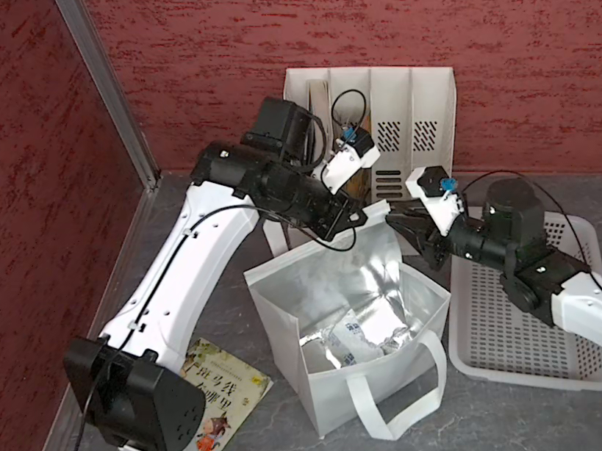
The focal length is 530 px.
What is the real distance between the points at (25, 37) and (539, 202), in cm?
82.1
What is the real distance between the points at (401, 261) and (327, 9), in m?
0.49
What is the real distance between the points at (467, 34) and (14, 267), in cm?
85.1
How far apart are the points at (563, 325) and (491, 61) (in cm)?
61.4
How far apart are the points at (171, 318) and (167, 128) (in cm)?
81.6
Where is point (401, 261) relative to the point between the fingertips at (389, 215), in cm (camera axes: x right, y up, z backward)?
1.7, -6.7, 1.7
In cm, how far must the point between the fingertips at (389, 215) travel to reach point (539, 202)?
23.7
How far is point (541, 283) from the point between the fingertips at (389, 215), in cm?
25.4
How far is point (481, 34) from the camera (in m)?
0.98
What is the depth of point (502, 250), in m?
0.68
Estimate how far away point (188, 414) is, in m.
0.50
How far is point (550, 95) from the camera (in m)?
1.11
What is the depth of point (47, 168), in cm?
88.7
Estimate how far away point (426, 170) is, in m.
0.68
